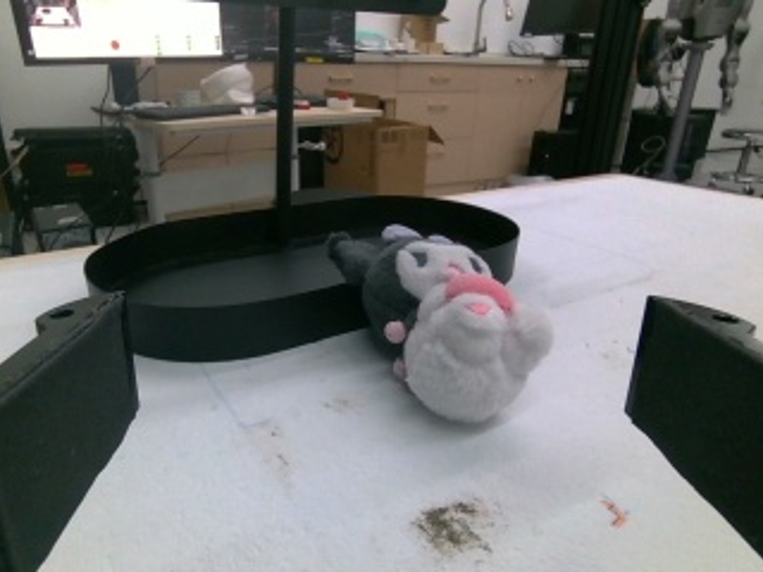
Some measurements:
Q1. teleop here, will the plush toy at [468, 339] fit between the pads at 5 inches open?
A1. Yes.

